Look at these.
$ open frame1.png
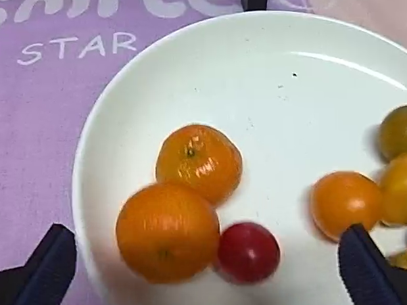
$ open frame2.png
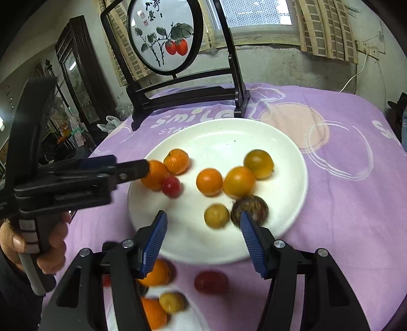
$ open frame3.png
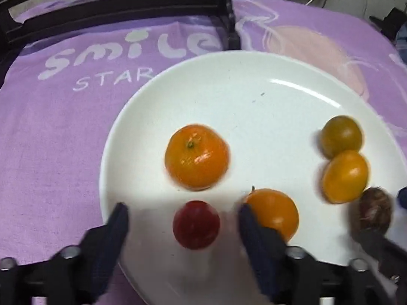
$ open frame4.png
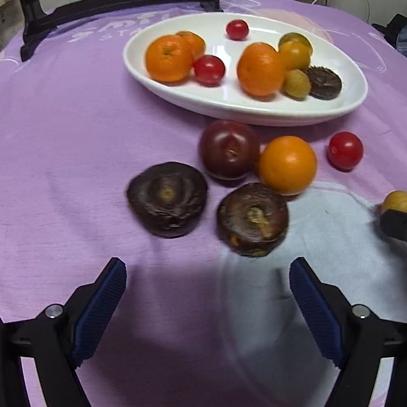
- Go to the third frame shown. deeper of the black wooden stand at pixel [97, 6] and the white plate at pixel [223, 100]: the black wooden stand
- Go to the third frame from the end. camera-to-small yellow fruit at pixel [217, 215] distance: 16.5 cm
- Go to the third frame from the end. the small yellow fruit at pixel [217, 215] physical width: 2.9 cm
